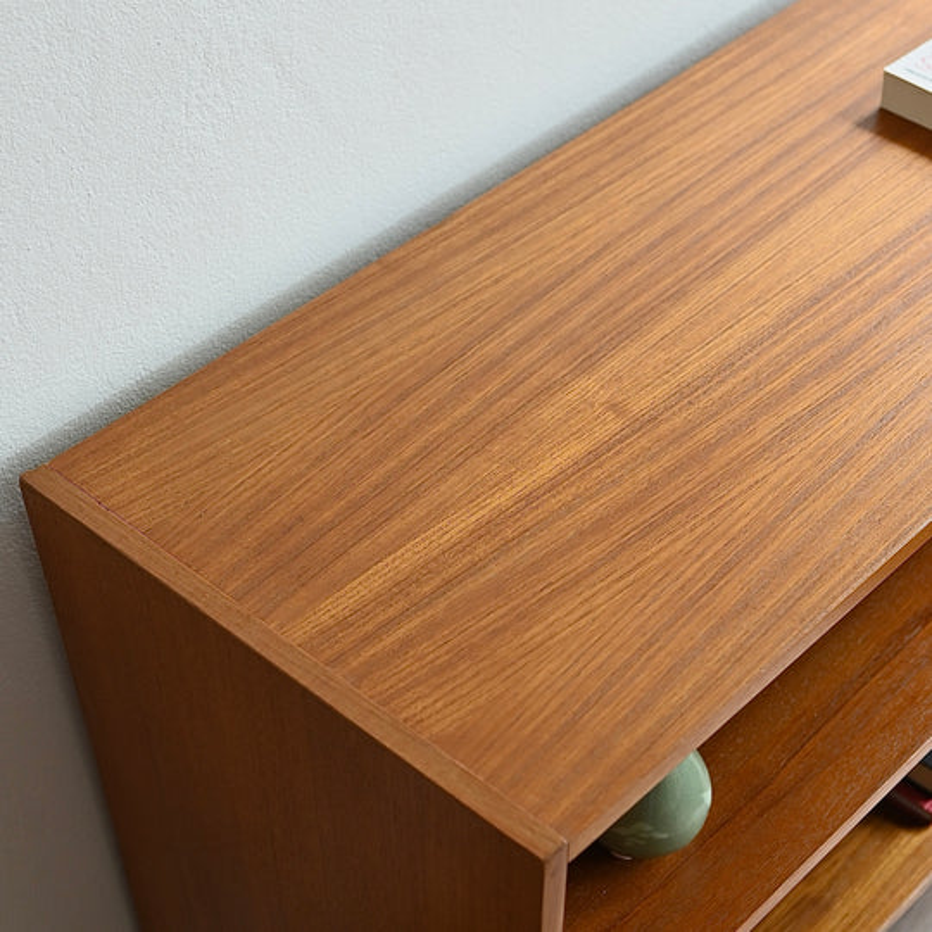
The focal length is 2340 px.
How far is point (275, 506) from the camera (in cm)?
129.2
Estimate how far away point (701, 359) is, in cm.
136.5
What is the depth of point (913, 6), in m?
1.649
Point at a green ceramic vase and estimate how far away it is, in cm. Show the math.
Position in the image: (665, 813)
Edge pixels: (617, 856), (708, 774)
Apparent span = √((708 - 617)² + (856 - 774)²) = 122 px
Physical span ≈ 7.0 cm
Distance = focal length · physical span / apparent span = 2340 · 7.0 / 122 = 134.3 cm
